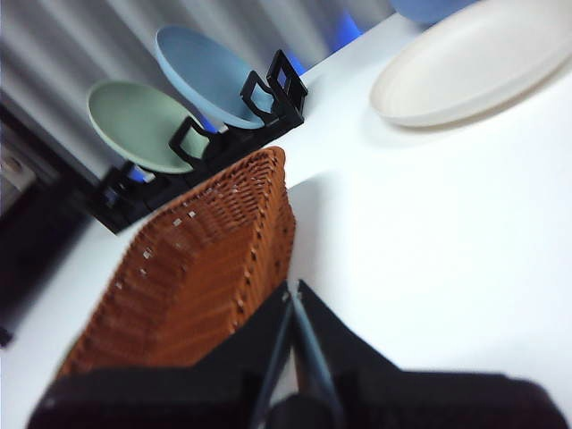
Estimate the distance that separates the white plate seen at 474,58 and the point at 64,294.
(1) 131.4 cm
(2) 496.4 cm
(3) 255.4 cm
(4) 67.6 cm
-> (4) 67.6 cm
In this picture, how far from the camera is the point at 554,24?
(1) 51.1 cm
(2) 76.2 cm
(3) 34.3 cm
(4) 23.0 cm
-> (3) 34.3 cm
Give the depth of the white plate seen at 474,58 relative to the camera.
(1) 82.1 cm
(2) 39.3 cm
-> (2) 39.3 cm
